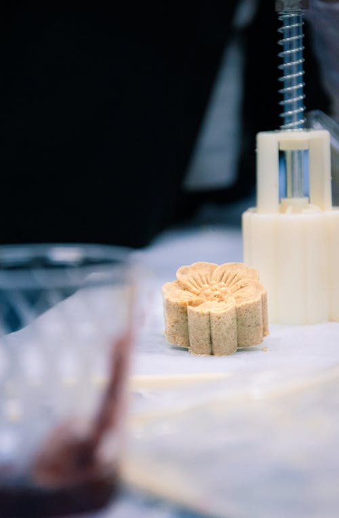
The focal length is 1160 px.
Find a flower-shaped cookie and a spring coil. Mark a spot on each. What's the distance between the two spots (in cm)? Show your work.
Flower-shaped cookie: at (215, 307), depth ~ 50.7 cm
Spring coil: at (291, 71), depth ~ 56.0 cm
Gap in the image plane ~ 11.8 cm
Depth gap = 56.0 - 50.7 = 5.3 cm
Straight-line distance = sqrt(gap in the image plane**2 + depth gap**2) = sqrt(11.8**2 + 5.3**2) = 12.9 cm
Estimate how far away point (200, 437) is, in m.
0.359
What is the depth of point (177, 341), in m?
0.511
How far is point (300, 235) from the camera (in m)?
0.568
